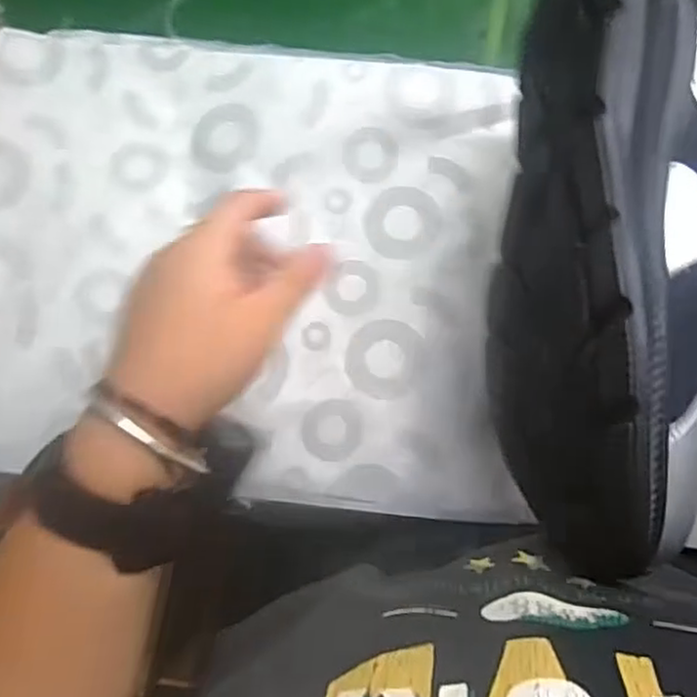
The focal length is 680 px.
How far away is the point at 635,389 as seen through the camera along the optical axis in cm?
21.9

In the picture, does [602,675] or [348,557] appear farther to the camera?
[348,557]

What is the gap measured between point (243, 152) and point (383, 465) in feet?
0.701

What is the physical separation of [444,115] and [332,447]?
0.724 feet

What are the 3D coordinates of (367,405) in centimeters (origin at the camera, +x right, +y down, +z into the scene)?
(1.2, 3.4, 41.0)

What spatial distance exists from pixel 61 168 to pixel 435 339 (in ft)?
0.851

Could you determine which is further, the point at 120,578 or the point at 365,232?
the point at 365,232

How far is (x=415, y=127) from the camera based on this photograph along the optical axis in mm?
428

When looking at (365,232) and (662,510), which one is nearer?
(662,510)

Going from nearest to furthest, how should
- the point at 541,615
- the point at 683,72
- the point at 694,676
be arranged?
1. the point at 694,676
2. the point at 541,615
3. the point at 683,72

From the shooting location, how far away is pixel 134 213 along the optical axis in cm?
43.8

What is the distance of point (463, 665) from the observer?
203 millimetres

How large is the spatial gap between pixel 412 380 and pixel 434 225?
9.9 cm

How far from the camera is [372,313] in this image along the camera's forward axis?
42.1 cm

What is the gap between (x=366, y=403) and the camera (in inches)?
16.17

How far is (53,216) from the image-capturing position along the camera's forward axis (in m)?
0.435

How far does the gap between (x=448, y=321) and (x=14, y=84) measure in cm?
31.5

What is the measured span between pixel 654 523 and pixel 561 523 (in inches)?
2.03

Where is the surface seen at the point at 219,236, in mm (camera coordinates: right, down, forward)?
(-56, -49, 300)

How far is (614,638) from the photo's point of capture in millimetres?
208

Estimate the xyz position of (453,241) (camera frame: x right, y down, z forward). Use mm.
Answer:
(66, -67, 419)

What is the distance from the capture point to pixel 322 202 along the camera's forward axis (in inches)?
16.89

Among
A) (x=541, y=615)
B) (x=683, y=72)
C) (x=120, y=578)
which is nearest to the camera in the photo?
(x=541, y=615)
